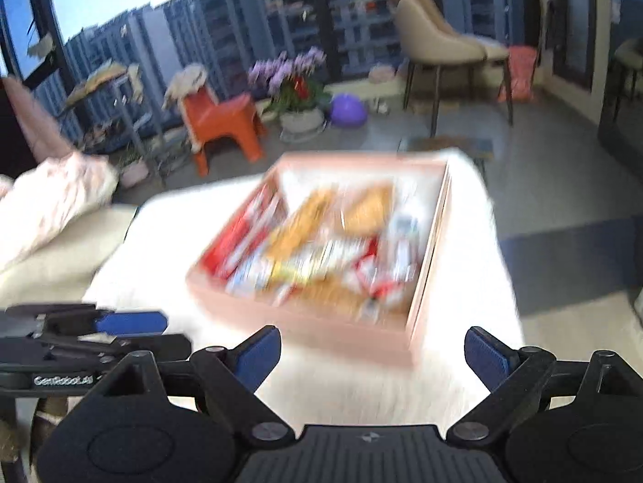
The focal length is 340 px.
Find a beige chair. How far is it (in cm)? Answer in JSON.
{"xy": [440, 41], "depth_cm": 127.6}
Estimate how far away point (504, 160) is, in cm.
137.1
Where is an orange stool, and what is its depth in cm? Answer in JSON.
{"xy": [220, 123], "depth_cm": 162.0}
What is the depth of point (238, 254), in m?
0.316
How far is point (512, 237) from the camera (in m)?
1.042
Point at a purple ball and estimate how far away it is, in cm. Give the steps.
Pixel: (348, 109)
Endpoints: (330, 110), (367, 110)
Size in pixels = 367 - 330 = 37 px
Actual size ≈ 20.5 cm
Depth = focal length × actual size / size in pixels = 340 × 20.5 / 37 = 188.4 cm
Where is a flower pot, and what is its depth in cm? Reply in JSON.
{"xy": [298, 96], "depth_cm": 172.5}
